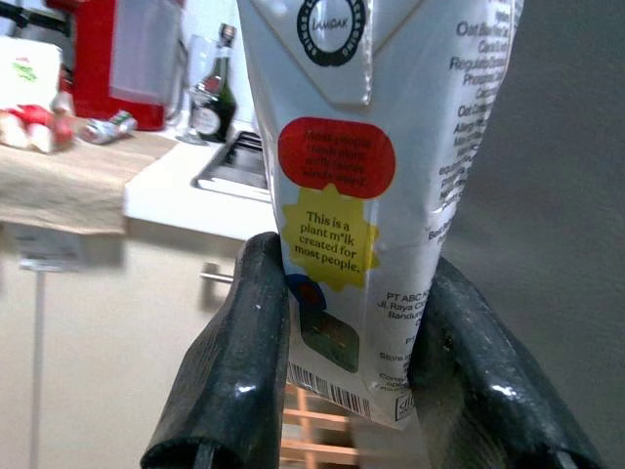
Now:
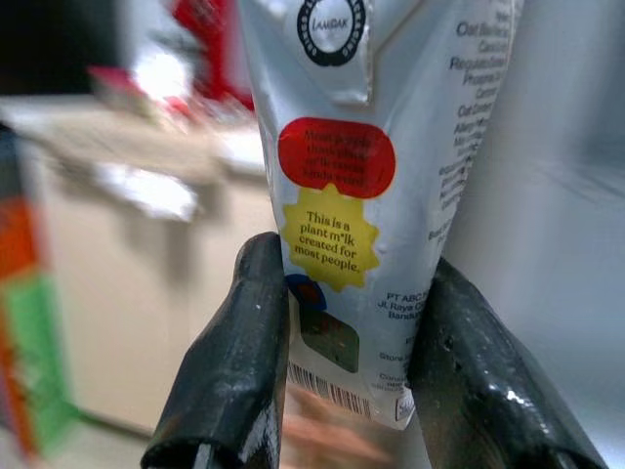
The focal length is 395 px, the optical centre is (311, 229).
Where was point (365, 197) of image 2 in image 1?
moved
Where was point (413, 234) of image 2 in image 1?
moved
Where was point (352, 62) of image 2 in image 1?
moved
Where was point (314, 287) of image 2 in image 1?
on the gripper
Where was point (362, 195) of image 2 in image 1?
moved
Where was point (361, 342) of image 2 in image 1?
on the gripper
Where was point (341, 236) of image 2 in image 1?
moved
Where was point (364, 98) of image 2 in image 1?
moved
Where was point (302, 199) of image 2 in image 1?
moved
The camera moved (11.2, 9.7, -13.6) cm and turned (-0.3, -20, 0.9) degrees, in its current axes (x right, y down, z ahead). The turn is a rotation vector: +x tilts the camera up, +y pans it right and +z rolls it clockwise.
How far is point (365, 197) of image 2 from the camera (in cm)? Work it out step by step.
Same point in image 1: it moved, so can't triangulate
Depth by eye: about 6.1 cm
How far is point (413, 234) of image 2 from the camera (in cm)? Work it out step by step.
Same point in image 1: it moved, so can't triangulate
Depth by eye: about 6.1 cm
